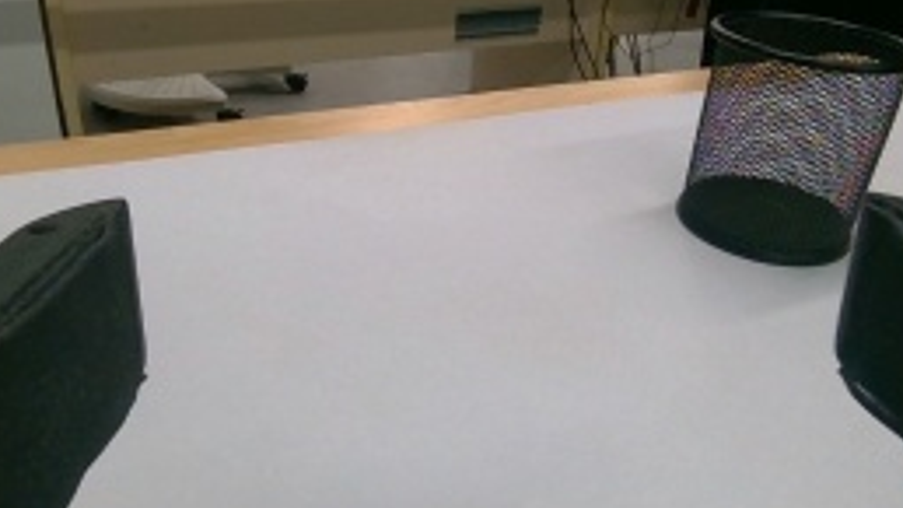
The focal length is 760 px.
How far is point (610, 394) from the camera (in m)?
0.270
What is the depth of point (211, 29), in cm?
145.5
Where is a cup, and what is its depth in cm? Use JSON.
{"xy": [810, 75], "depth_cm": 31.4}
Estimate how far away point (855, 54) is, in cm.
35.7
